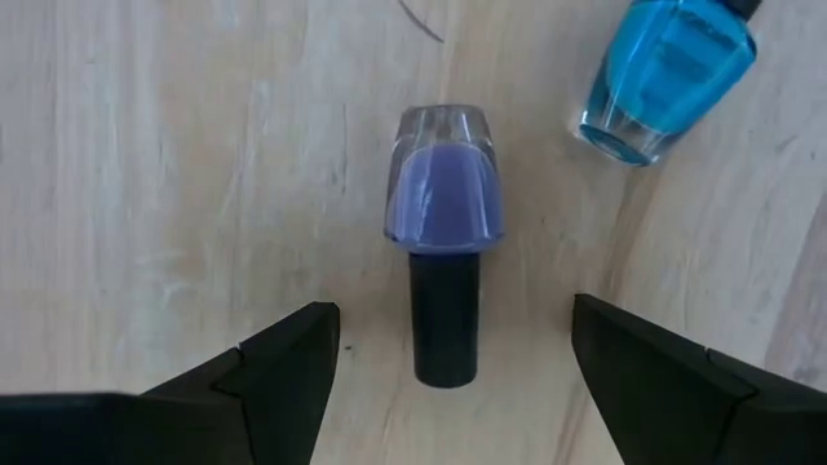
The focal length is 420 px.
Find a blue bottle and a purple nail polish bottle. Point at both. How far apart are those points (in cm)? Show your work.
Blue bottle: at (666, 65), depth ≈ 7.7 cm
Purple nail polish bottle: at (442, 246), depth ≈ 8.2 cm
Offset in the image plane ≈ 5.3 cm
Depth offset = 8.2 - 7.7 = 0.5 cm
Straight-line distance = √(offset in the image plane² + depth offset²) = √(5.3² + 0.5²) = 5.3 cm
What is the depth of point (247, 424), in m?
0.060
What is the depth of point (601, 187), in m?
0.096
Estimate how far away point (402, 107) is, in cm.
9.4
